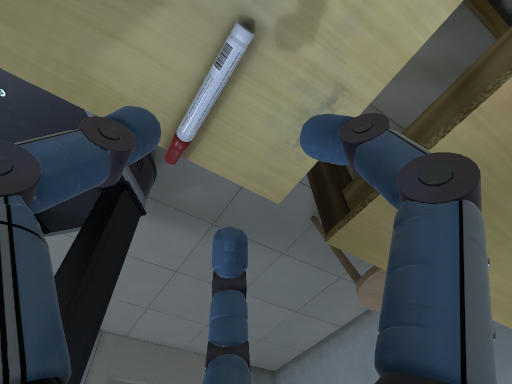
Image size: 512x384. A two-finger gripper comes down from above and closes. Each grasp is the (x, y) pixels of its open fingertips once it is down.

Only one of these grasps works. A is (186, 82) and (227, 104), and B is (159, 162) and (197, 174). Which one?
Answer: A

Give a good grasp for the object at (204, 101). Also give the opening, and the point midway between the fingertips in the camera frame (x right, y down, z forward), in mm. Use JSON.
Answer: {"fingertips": [[183, 89], [222, 111]], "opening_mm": 39, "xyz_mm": [-48, -83, 280]}

